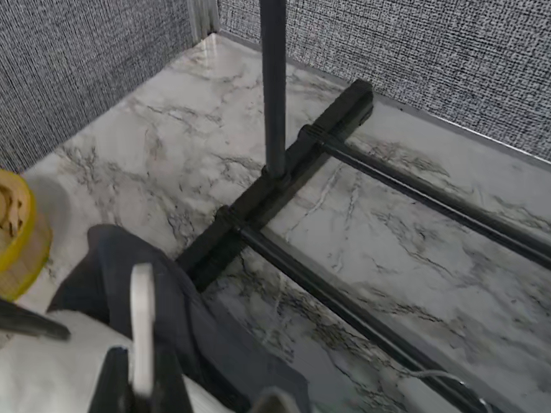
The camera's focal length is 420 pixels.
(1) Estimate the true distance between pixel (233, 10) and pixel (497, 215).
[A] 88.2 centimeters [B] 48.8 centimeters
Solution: B
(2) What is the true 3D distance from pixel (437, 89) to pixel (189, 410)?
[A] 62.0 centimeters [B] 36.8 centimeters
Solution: A
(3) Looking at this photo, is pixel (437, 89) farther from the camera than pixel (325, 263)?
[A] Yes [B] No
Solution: A
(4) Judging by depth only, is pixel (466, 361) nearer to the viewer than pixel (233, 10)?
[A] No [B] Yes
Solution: B
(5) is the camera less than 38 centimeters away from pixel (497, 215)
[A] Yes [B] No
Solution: B
